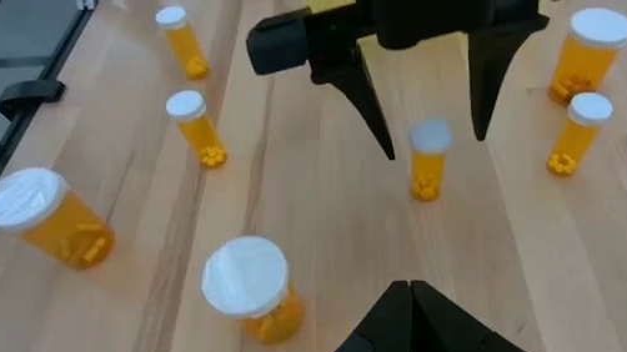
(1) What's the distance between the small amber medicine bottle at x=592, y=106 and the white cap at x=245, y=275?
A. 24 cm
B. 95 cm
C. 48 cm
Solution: A. 24 cm
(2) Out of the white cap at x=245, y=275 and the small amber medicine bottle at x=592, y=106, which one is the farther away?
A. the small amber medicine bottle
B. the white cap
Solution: A. the small amber medicine bottle
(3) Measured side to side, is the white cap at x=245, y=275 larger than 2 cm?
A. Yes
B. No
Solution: A. Yes
